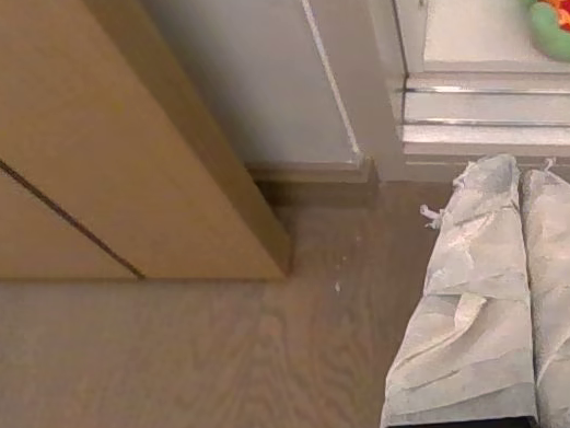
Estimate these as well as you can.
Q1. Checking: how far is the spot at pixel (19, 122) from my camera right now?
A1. 0.528 metres

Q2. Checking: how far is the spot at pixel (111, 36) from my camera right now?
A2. 0.429 metres

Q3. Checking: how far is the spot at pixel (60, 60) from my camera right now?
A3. 0.454 metres

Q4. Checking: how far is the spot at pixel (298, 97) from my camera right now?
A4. 0.670 metres

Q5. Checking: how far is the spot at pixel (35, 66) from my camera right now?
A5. 0.462 metres

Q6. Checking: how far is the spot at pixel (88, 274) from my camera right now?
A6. 0.809 metres

